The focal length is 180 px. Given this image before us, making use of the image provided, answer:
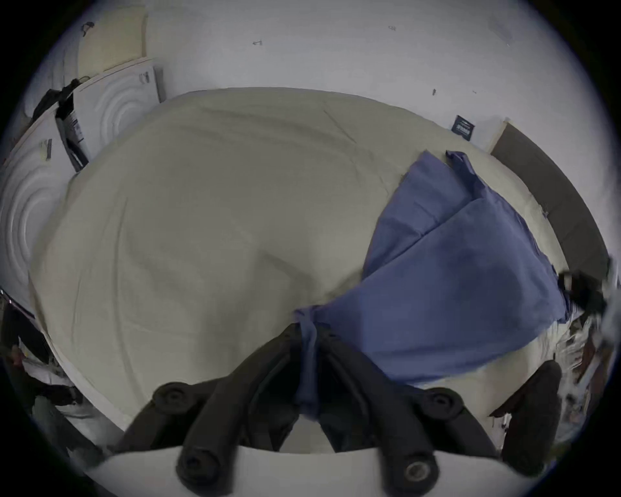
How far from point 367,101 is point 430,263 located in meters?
0.869

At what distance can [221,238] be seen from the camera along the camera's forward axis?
151 mm

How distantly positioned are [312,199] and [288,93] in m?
0.652

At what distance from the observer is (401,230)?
17.3 cm

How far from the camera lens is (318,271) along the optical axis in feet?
0.474

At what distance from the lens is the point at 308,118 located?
321 mm

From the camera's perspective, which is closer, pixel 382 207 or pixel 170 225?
pixel 170 225

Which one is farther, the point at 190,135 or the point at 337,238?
the point at 190,135

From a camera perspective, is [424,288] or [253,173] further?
[253,173]

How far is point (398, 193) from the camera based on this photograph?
20.7 cm

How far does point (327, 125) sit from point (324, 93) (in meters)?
0.541

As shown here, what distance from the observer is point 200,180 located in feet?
0.617

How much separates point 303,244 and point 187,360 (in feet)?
0.438

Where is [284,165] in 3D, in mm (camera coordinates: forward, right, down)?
(212, -33, -105)

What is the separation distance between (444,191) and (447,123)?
1.064m

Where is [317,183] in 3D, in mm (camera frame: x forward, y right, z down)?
(197, 7, -74)

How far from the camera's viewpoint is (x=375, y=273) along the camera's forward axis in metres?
0.146

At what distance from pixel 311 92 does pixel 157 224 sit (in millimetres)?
796

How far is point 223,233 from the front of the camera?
0.503 feet

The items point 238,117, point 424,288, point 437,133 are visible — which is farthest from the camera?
point 437,133

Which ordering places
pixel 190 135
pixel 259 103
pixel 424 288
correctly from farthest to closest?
1. pixel 259 103
2. pixel 190 135
3. pixel 424 288

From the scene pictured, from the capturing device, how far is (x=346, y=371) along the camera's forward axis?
0.211ft

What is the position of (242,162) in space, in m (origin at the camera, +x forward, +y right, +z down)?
(0.210, -0.088, -0.112)
